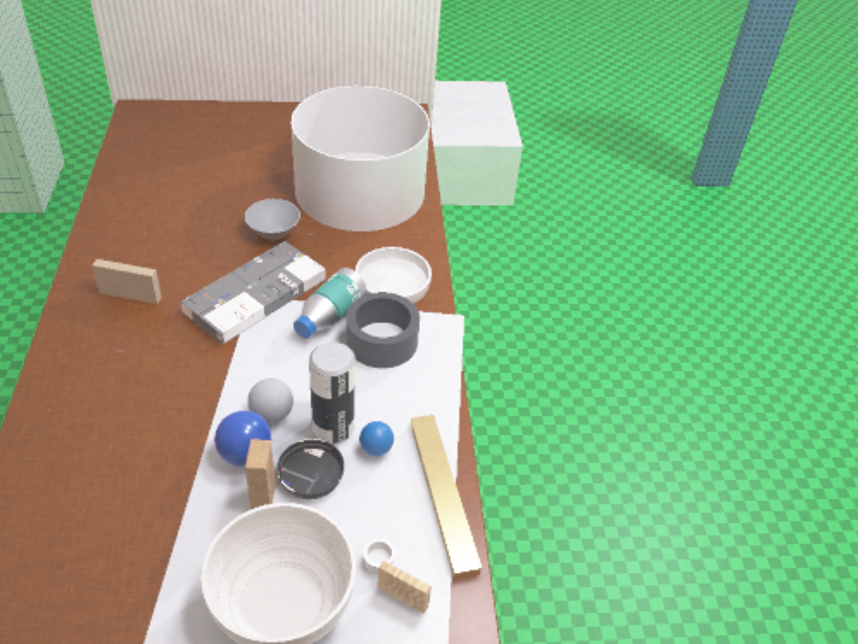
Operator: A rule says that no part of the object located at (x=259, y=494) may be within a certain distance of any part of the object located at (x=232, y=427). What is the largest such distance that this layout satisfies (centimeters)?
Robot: 1
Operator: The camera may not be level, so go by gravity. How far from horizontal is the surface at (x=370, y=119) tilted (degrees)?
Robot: 90
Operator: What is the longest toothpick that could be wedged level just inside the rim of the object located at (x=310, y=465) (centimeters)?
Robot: 8
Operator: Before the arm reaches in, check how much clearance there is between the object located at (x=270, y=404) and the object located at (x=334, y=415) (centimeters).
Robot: 3
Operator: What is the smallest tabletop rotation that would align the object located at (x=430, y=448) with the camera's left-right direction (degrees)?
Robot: 76
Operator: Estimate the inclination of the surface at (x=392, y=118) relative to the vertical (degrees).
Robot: 0
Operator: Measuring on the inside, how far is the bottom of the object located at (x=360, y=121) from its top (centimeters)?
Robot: 13
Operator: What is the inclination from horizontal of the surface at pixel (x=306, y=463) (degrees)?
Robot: 0
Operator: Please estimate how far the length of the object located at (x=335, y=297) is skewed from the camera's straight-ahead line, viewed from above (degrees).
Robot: 28
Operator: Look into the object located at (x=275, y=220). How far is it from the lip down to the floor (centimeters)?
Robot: 3
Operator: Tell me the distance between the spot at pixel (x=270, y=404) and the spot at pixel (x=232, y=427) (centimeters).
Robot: 6
